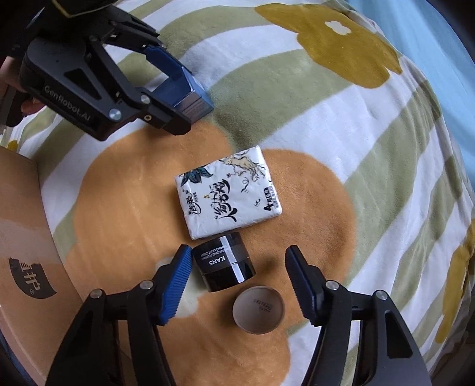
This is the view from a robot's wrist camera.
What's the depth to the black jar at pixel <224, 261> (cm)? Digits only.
10.4

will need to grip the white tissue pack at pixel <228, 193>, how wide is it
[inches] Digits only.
2.4

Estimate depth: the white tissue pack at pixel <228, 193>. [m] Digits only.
0.112

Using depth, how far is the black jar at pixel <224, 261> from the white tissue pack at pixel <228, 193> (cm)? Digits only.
4.2

